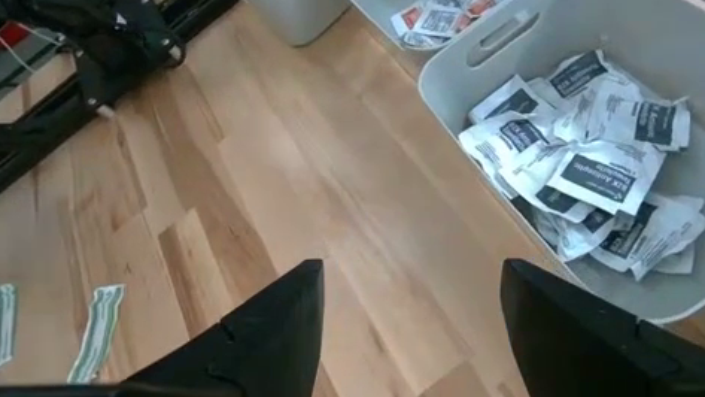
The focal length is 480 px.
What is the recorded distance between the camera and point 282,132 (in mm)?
441

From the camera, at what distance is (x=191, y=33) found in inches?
22.27

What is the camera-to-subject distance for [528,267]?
0.096 m

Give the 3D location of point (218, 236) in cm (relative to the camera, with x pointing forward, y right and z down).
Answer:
(41.9, -11.4, 3.2)

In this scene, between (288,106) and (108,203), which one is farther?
(108,203)

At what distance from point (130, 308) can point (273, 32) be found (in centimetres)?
29.4

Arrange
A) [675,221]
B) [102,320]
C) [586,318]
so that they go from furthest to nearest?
[102,320]
[675,221]
[586,318]

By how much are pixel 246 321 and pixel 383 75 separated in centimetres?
37.0

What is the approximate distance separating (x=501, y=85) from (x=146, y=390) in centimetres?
33.3

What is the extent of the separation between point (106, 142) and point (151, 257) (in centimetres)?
18.3

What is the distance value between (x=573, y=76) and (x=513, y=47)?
53 mm

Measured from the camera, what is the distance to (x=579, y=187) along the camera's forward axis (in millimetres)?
273

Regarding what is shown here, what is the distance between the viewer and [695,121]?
28.6cm

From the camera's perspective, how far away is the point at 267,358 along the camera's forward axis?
68 mm

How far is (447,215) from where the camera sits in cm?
33.8

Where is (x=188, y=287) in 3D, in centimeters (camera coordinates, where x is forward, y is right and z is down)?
(40.8, -13.6, 7.4)

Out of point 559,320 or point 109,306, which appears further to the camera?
point 109,306

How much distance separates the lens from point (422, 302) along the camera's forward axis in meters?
0.319

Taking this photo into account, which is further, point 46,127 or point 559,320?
point 46,127

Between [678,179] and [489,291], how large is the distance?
131 mm

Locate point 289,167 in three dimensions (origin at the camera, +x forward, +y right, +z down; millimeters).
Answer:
(419, -53, -26)

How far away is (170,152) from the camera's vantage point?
49.4 centimetres

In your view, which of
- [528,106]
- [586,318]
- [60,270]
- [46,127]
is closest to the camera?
[586,318]
